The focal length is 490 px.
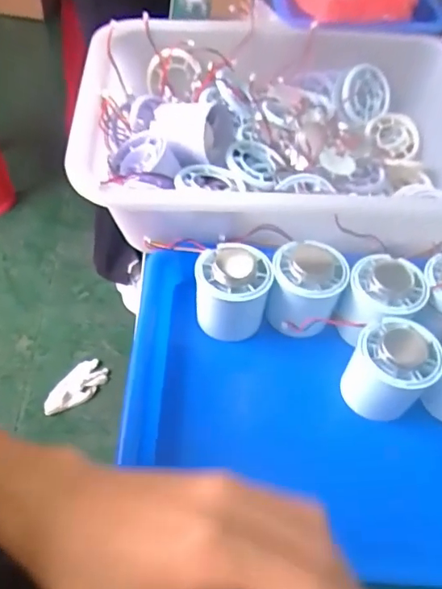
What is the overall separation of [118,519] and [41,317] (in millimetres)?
1202

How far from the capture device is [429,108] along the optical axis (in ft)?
1.90

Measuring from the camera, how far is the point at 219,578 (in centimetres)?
14.9

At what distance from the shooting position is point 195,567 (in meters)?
0.15

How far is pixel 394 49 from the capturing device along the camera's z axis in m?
0.53

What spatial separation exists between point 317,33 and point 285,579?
506mm

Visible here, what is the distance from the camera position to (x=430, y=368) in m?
0.32

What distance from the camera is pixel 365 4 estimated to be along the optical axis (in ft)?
1.71

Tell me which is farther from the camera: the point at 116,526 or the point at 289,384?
the point at 289,384

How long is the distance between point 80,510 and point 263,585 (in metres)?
0.07

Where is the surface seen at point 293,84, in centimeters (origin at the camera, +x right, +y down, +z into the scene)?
(7.1, -20.2, 54.0)

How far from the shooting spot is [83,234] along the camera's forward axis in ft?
4.73

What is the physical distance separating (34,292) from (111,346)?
1.009 ft

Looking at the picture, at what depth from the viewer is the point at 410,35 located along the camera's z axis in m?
0.53

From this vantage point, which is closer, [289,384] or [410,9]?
[289,384]

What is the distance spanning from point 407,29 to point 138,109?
0.924 ft

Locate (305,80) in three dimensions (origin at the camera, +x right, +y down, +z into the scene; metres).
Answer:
(0.082, -0.204, 0.536)

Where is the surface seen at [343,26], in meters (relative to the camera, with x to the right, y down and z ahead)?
(0.116, -0.247, 0.527)

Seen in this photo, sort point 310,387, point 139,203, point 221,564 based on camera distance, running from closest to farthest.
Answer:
1. point 221,564
2. point 139,203
3. point 310,387

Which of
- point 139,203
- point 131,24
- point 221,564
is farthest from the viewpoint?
point 131,24

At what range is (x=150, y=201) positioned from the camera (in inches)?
13.98

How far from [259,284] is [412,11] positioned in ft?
1.13
